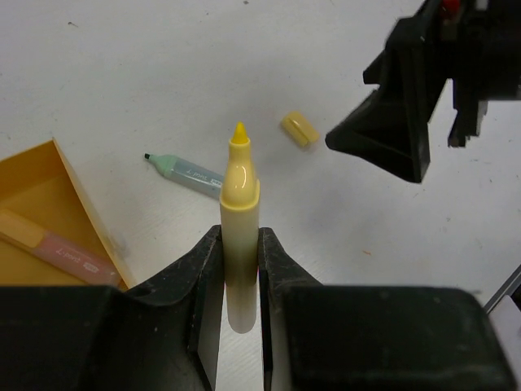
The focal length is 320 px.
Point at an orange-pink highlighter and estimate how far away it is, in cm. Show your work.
Position in the image: (63, 254)
Endpoints: (51, 263), (63, 238)
Apparent size = sqrt((63 - 51)**2 + (263 - 238)**2) = 28 px
Actual size ~ 2.3 cm
Distance from the camera = focal length * actual size / apparent size = 320 * 2.3 / 28 = 26.3 cm
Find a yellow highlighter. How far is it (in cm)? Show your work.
Position in the image: (241, 185)
Endpoints: (221, 227), (258, 227)
Apparent size = 258 - 221 = 37 px
Actual size ~ 1.3 cm
Distance from the camera = focal length * actual size / apparent size = 320 * 1.3 / 37 = 11.2 cm
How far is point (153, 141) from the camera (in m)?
0.332
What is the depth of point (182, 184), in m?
0.326
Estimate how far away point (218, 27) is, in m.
0.385
